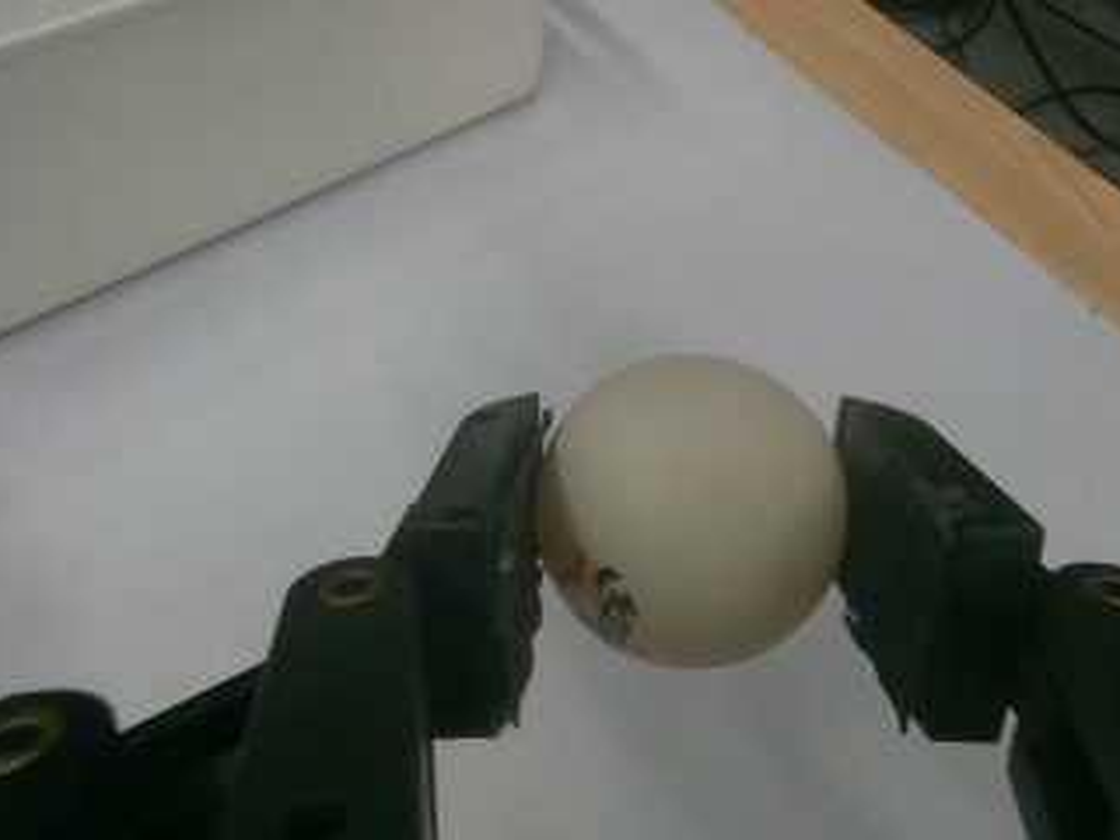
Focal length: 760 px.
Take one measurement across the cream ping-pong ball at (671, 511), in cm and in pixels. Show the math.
Real size ≈ 3.7 cm
Endpoints: (537, 511), (845, 511)
Size in the image = 845 − 537 = 308 px
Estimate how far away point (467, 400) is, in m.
0.259
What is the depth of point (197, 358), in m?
0.258
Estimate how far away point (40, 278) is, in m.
0.240
